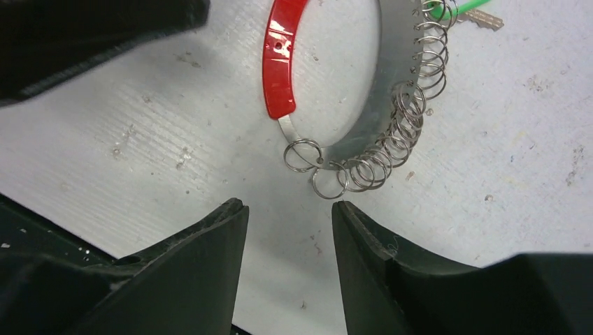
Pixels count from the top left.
What forward advance puts the fingertips level with the curved red segment?
[A] 179mm
[B] 91mm
[C] 46mm
[D] 351mm
Answer:
[B]
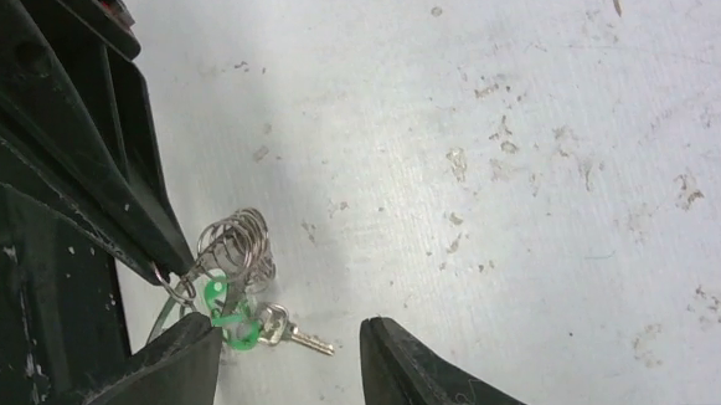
What forward advance puts the fingertips level with the small silver key?
[A] 65mm
[B] 28mm
[C] 43mm
[D] 99mm
Answer:
[D]
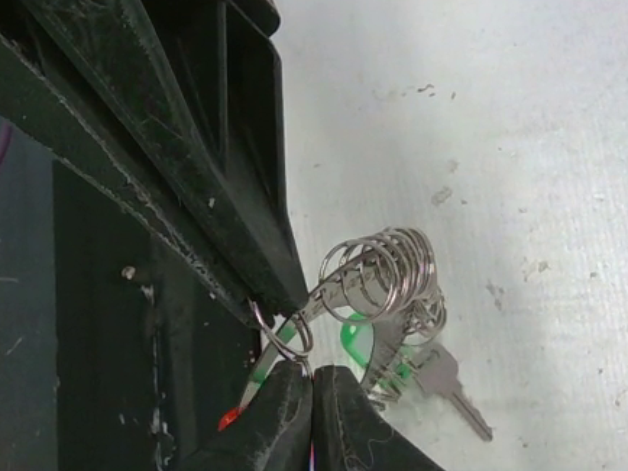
What forward advance puts the fingertips level with the small silver key?
[A] 51mm
[B] 95mm
Answer:
[B]
